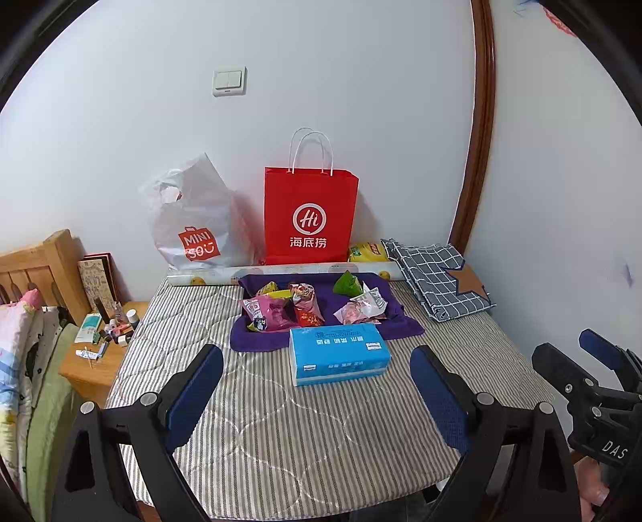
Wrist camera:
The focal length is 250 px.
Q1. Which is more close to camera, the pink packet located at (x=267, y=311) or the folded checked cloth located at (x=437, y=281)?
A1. The pink packet is in front.

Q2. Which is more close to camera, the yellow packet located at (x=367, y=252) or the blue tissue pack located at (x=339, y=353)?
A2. The blue tissue pack is in front.

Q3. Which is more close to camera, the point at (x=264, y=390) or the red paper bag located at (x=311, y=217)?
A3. The point at (x=264, y=390) is in front.

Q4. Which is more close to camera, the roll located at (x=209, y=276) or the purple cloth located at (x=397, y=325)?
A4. The purple cloth is in front.

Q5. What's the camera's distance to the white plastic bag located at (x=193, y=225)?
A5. About 0.517 meters from the camera.

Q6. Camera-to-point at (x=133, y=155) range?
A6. Estimated at 0.507 meters.

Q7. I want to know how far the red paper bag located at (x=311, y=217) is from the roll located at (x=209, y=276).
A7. roughly 0.296 meters

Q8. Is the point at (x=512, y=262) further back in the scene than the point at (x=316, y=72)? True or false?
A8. True.

